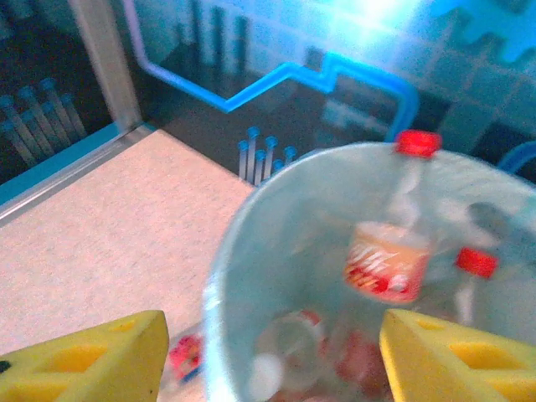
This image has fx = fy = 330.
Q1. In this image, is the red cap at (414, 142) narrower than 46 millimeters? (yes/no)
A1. yes

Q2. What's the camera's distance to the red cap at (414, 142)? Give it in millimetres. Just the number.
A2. 243

